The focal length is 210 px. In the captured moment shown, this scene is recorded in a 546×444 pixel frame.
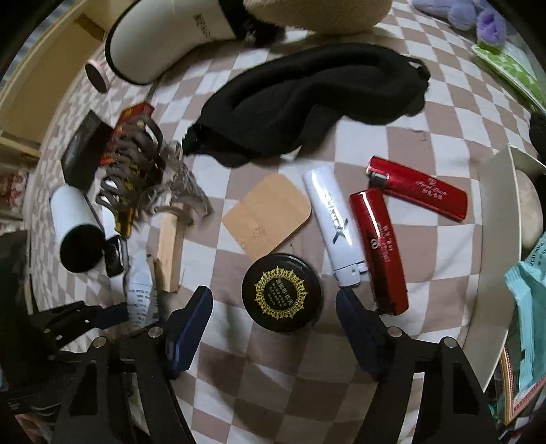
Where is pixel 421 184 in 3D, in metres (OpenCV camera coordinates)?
(0.095, -0.033, 0.110)

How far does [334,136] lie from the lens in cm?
13.7

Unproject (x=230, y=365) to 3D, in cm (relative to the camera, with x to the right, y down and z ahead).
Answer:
(-3.4, 9.9, 13.6)

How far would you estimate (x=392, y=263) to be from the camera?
0.112 m

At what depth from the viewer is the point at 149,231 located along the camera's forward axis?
0.172 metres

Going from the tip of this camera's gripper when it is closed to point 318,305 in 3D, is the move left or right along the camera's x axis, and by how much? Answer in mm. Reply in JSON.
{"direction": "right", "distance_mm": 24}

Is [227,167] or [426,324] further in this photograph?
[227,167]

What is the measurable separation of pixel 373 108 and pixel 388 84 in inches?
1.13

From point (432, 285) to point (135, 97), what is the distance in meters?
0.425

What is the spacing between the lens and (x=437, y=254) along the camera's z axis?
11.0 centimetres

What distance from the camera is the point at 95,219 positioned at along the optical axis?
0.614 feet

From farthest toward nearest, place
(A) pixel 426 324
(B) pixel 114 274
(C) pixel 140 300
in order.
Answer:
1. (B) pixel 114 274
2. (C) pixel 140 300
3. (A) pixel 426 324

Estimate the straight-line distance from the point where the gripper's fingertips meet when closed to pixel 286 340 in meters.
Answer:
0.035

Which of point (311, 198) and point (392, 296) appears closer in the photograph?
point (392, 296)

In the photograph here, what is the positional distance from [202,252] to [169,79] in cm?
25.2

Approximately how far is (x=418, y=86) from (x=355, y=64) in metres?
0.059

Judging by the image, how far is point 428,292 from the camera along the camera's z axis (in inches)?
4.27

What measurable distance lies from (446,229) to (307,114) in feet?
0.423

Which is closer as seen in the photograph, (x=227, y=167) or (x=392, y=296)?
(x=392, y=296)

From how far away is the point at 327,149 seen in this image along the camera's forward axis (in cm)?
13.8

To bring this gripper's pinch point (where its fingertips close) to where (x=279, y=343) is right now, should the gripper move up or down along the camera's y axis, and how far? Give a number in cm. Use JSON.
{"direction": "down", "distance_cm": 3.7}

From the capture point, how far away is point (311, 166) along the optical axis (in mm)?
139

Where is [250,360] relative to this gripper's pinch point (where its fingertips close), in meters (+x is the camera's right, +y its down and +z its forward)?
(-0.019, 0.054, 0.004)

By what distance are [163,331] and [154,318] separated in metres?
0.090

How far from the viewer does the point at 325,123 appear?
137 millimetres

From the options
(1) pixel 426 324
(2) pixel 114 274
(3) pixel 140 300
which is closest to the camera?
(1) pixel 426 324

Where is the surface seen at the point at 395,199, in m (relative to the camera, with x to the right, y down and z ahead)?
(0.080, -0.024, 0.122)
